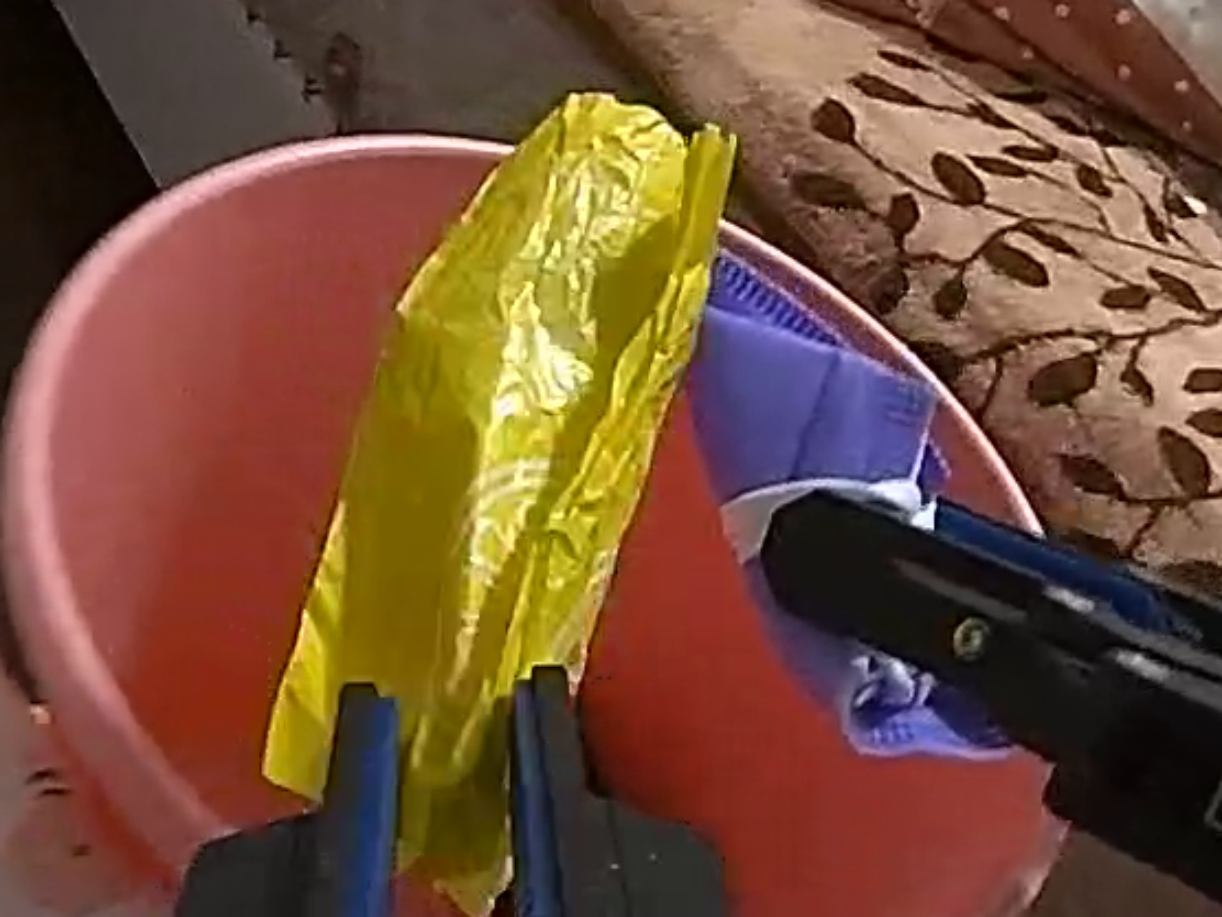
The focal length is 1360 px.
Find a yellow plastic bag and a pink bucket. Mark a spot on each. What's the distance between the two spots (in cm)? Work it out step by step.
Yellow plastic bag: pixel (500, 462), depth ≈ 13.9 cm
Pink bucket: pixel (194, 383), depth ≈ 30.1 cm
Difference in the image plane ≈ 6.3 cm
Depth difference = 30.1 - 13.9 = 16.2 cm
Distance = √(difference in the image plane² + depth difference²) = √(6.3² + 16.2²) = 17.4 cm
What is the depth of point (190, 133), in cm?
89.2
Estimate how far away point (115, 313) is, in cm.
25.9
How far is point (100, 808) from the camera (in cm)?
20.9
